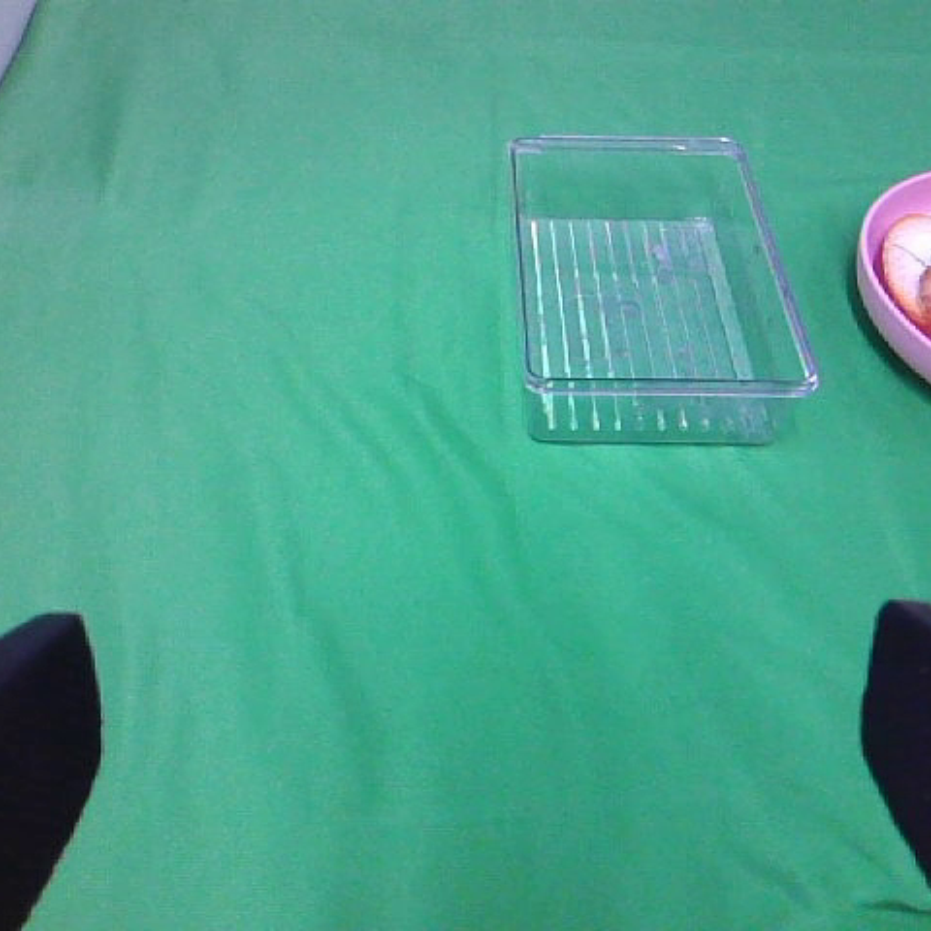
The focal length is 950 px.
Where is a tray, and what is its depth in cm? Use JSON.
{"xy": [648, 293], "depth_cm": 53.9}
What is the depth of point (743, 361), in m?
0.506
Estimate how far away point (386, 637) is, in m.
0.397
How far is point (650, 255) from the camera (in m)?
0.561
